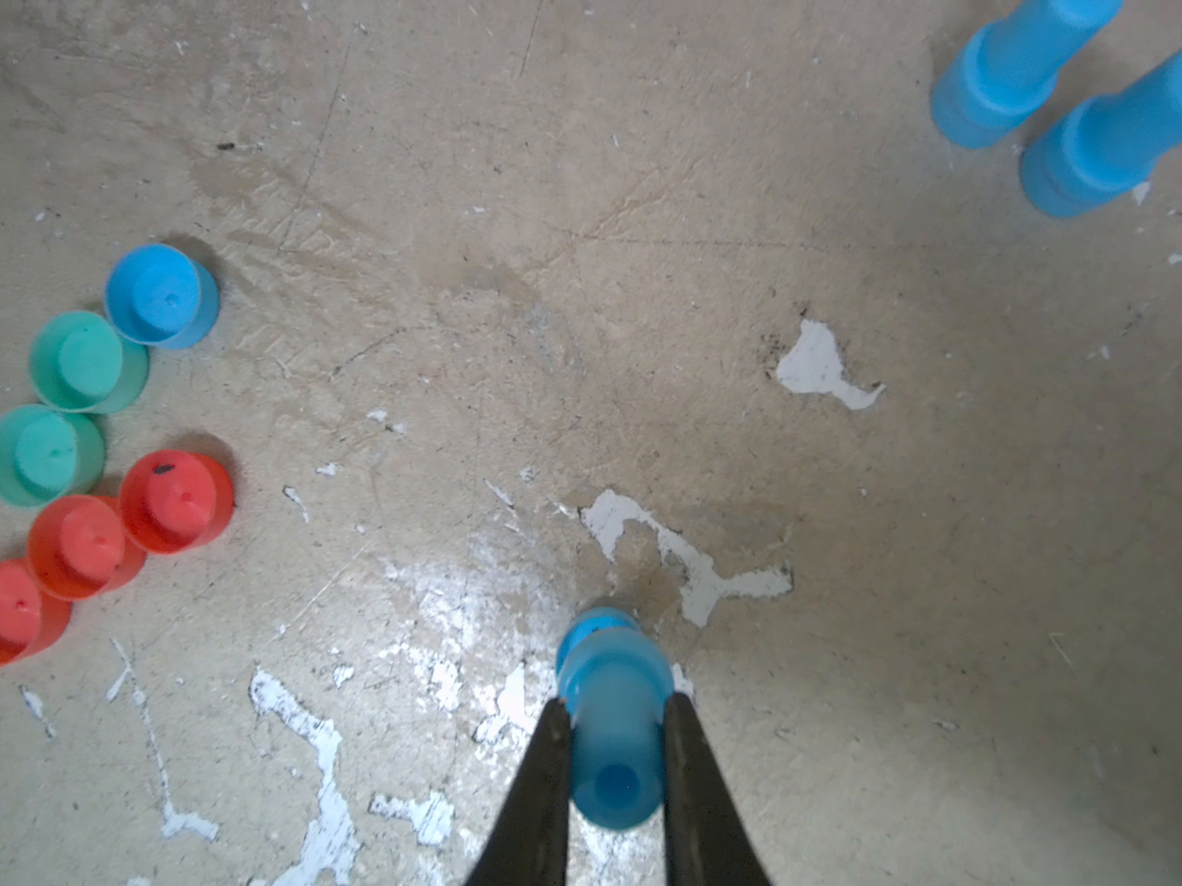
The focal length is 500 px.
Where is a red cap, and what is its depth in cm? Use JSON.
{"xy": [176, 490], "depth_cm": 14.1}
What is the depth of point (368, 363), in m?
0.145
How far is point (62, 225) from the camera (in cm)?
14.6
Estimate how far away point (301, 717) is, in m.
0.140
